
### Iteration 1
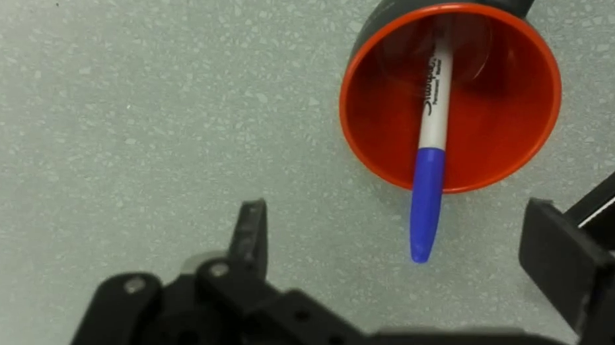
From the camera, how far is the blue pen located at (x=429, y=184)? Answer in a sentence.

By my estimate, the blue pen located at (x=429, y=184) is 21.2cm from the camera.

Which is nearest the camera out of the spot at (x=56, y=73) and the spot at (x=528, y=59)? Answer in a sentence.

In the comparison between the spot at (x=56, y=73) and the spot at (x=528, y=59), the closer to the camera is the spot at (x=528, y=59).

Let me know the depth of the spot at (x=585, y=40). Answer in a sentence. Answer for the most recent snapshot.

The distance from the camera to the spot at (x=585, y=40) comes out to 26.4cm.


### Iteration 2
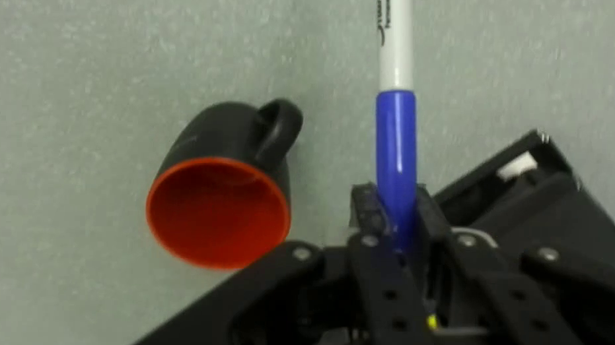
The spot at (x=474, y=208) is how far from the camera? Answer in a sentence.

The spot at (x=474, y=208) is at a depth of 37.0cm.

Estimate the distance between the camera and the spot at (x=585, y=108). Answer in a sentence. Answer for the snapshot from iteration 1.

The range from the camera to the spot at (x=585, y=108) is 28.6cm.

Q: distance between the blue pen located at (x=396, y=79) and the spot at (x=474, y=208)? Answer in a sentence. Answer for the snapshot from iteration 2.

The blue pen located at (x=396, y=79) and the spot at (x=474, y=208) sit about 24.1cm from each other.

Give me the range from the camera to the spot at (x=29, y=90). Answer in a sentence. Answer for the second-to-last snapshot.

From the lens, the spot at (x=29, y=90) is about 33.5cm away.

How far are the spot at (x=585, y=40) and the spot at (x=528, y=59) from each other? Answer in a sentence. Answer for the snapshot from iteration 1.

Between the spot at (x=585, y=40) and the spot at (x=528, y=59), the distance is 7.8cm.

